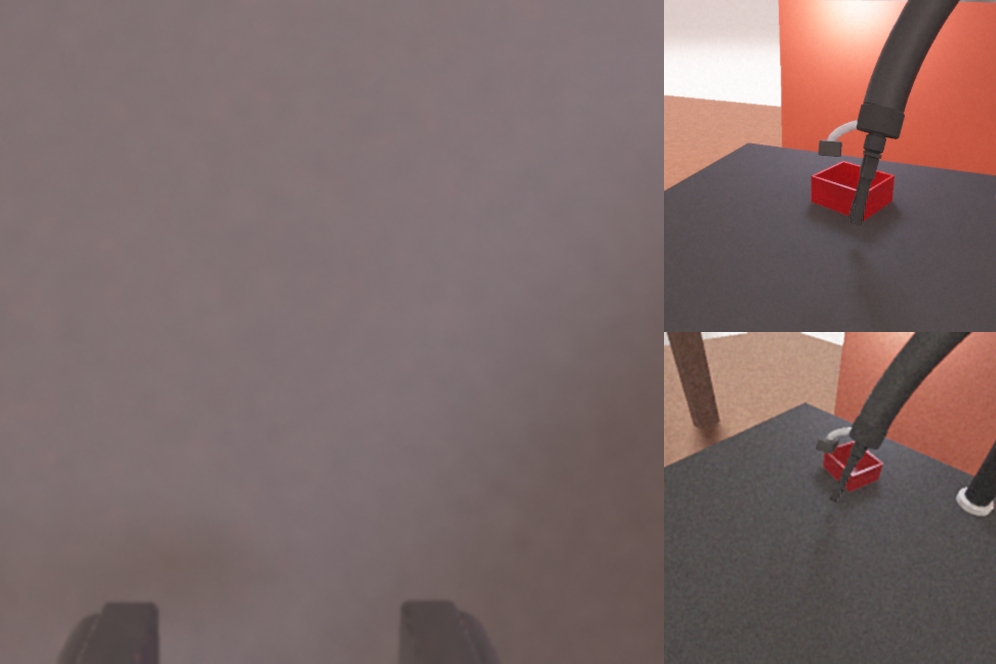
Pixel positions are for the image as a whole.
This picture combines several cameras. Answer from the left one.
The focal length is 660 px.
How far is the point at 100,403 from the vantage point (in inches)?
6.19

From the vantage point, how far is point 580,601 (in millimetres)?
130

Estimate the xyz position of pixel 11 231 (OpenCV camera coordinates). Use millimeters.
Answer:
(-82, -26, 166)

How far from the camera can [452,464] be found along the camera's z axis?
0.137 m

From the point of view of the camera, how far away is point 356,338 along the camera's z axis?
0.469 ft

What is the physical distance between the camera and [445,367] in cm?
13.8

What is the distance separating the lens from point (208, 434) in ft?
0.492

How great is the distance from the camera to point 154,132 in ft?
0.517

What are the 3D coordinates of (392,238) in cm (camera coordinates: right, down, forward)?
(1.3, -2.0, 14.2)

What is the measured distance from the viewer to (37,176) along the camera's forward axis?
165 millimetres

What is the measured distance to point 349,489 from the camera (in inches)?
5.57
